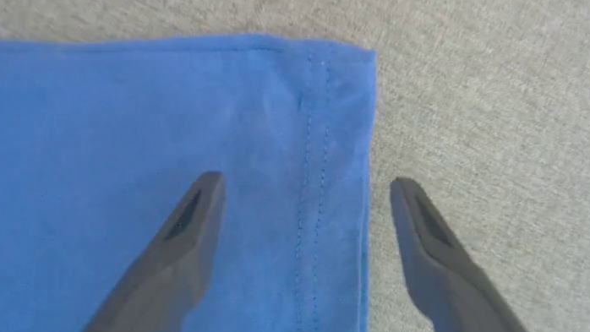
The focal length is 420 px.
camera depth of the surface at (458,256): 83 mm.
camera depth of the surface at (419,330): 137 mm.
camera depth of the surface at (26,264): 117 mm.
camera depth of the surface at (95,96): 117 mm.
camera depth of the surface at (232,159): 124 mm.
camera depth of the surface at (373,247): 132 mm.
